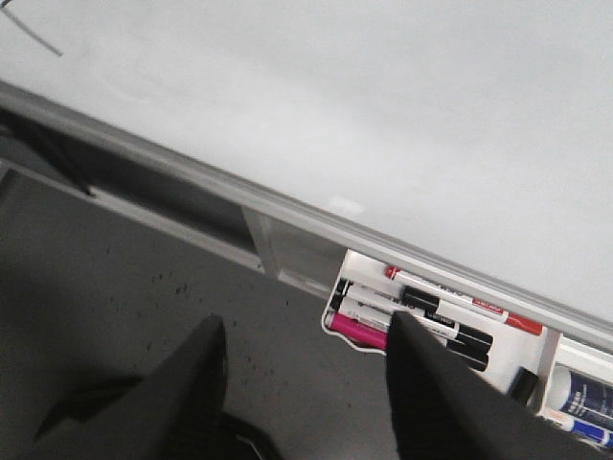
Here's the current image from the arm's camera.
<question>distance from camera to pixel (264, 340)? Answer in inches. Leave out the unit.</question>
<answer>43.4</answer>
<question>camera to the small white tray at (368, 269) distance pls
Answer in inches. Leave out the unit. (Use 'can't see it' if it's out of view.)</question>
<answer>17.6</answer>
